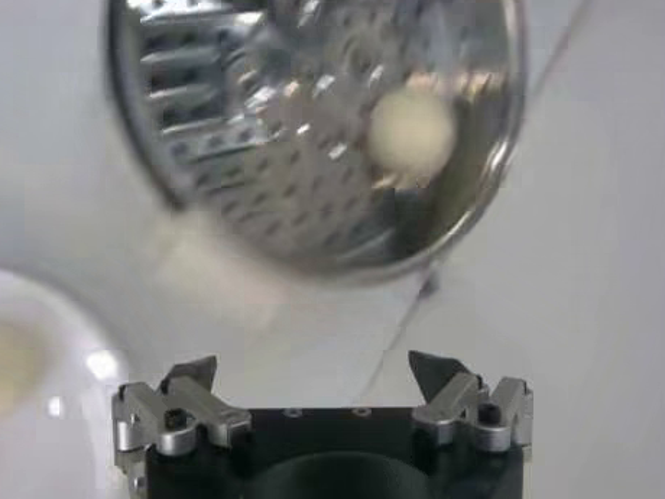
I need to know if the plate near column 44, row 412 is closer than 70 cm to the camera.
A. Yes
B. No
A. Yes
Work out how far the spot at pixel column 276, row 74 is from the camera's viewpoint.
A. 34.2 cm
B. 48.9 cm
A. 34.2 cm
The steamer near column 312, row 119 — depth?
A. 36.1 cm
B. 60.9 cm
A. 36.1 cm
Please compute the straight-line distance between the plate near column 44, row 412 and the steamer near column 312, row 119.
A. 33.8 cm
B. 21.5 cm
A. 33.8 cm
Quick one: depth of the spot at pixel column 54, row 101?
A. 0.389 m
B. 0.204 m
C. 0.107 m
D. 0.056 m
A. 0.389 m
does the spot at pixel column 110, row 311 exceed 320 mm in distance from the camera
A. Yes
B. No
A. Yes
